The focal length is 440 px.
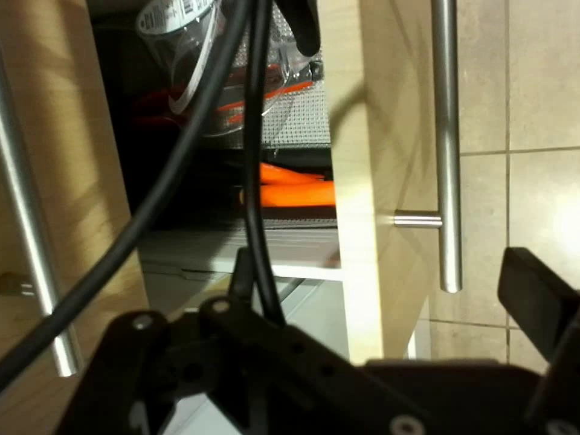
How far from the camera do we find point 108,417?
3.14 inches

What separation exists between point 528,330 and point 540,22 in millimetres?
829

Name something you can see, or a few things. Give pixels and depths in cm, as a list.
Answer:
- closed top drawer [67,151]: 23.1 cm
- bar [448,151]: 22.2 cm

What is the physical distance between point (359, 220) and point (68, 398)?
0.175 meters

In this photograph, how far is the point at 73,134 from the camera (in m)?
0.235

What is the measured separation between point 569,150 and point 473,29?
28.5cm

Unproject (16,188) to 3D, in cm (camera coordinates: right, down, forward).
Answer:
(-10.7, -1.1, 17.7)

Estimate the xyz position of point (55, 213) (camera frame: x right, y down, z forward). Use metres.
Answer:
(-0.117, -0.002, 0.225)

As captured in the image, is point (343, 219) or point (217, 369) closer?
point (217, 369)

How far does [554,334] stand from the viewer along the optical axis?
0.415 ft

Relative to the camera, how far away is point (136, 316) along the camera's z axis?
0.351ft

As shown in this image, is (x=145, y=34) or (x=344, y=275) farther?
(x=145, y=34)

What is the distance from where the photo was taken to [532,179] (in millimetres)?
840

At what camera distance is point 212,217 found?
19.83 inches

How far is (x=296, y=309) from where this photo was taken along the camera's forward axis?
0.353 m

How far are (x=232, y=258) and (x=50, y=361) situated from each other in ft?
0.635

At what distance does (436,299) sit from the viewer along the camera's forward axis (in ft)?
3.238

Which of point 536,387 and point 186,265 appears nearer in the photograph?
point 536,387
